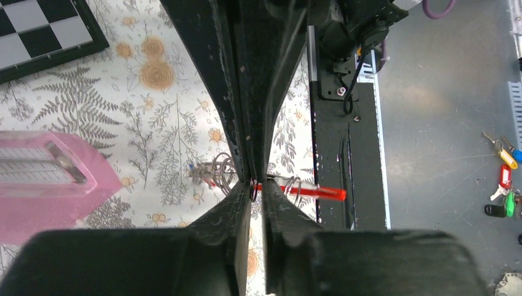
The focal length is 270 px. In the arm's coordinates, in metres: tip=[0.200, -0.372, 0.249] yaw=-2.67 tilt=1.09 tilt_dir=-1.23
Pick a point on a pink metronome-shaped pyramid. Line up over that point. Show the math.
Pink metronome-shaped pyramid: pixel (43, 185)
Going straight down, the gripper lands at: (218, 195)
Gap right in the picture ≈ -0.159 m
Gap up in the picture ≈ 0.003 m
Picture right, in the arm's axes = (cos(yaw), sin(yaw)) = (cos(-2.67), sin(-2.67)) = (-0.891, -0.454)
Picture up, in the arm's axes = (-sin(yaw), cos(yaw)) = (0.454, -0.891)
Move = gap right * picture right + gap up * picture up = -0.159 * (-0.891, -0.454) + 0.003 * (0.454, -0.891) = (0.143, 0.070) m
New position = tip + move = (0.200, -0.372) + (0.143, 0.070) = (0.343, -0.302) m
Distance to move = sqrt(0.143^2 + 0.070^2) = 0.159 m
Lined up before moving (within 0.02 m)? 0.159 >= 0.02, so no
